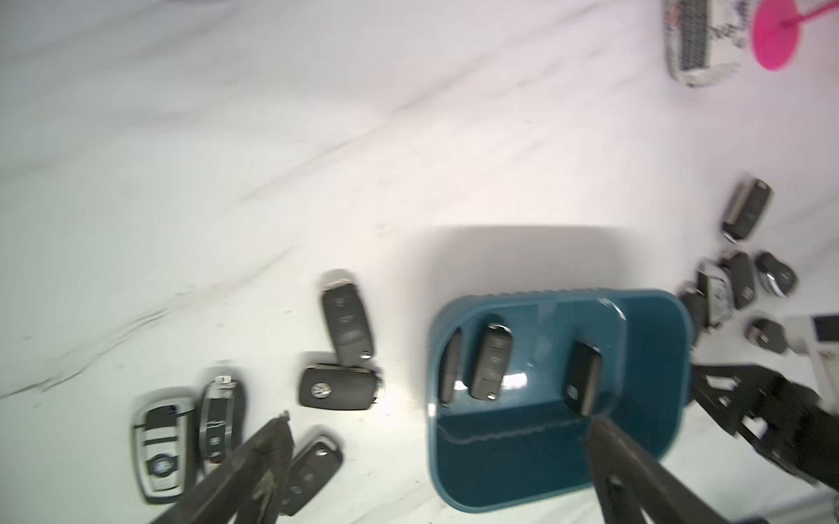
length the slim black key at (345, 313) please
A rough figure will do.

The span of the slim black key at (345, 313) along its longest direction is 3 inches.

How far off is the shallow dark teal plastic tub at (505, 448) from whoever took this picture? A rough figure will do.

The depth of the shallow dark teal plastic tub at (505, 448) is 11 inches.

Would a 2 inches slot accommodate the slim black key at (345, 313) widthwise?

yes

